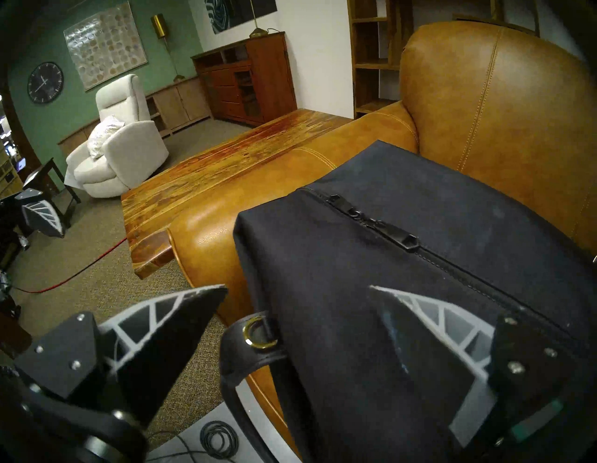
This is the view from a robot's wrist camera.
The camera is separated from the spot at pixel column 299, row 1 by 159.9 cm.
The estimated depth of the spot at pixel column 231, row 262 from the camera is 38.1 cm.
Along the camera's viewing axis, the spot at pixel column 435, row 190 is 17.5 cm out.
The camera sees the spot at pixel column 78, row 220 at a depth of 197.1 cm.
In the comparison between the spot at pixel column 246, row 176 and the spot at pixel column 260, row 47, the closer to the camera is the spot at pixel column 246, row 176.
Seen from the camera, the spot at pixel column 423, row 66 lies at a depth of 50.6 cm.
